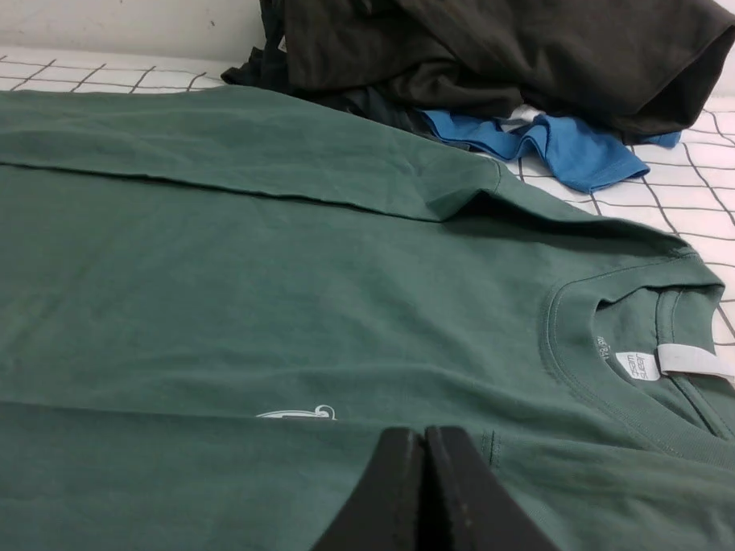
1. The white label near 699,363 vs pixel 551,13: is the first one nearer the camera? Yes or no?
Yes.
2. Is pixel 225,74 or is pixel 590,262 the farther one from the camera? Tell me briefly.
Checking pixel 225,74 against pixel 590,262, the farther from the camera turns out to be pixel 225,74.
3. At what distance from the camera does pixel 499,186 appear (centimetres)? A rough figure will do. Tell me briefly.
The camera is separated from pixel 499,186 by 47 cm.
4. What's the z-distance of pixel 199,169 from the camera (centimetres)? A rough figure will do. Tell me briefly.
Pixel 199,169 has a depth from the camera of 50 cm.
